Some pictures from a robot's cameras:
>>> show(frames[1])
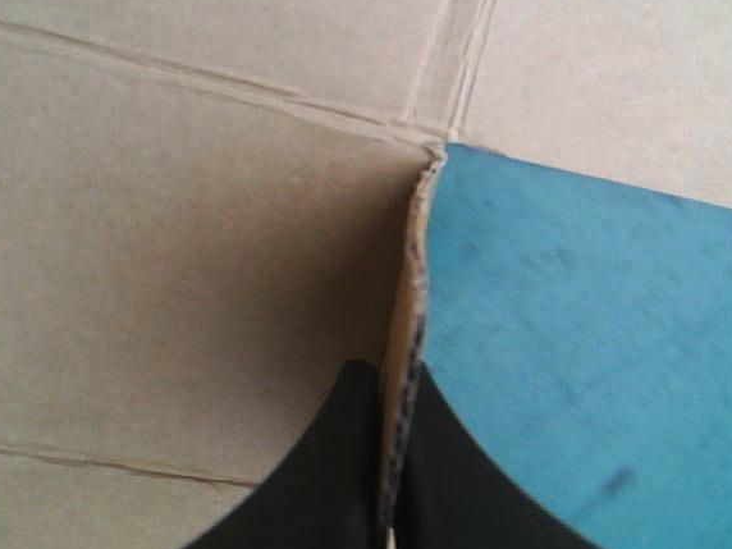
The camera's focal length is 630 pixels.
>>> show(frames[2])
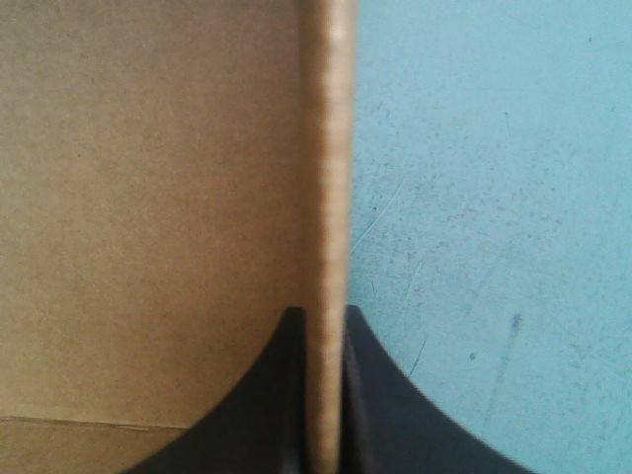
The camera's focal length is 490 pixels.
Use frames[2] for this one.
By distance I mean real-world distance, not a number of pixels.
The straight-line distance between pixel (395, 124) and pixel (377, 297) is 12.3 cm.
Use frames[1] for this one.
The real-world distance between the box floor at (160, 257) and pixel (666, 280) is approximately 12.8 cm.
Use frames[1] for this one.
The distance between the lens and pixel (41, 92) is 13.7 cm.
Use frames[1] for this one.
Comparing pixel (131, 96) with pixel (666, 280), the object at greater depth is pixel (666, 280).
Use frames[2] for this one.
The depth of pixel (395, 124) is 35.1 cm.
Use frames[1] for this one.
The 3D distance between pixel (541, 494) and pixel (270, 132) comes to 12.6 cm.
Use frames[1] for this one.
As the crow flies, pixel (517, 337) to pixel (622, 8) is 8.4 cm.
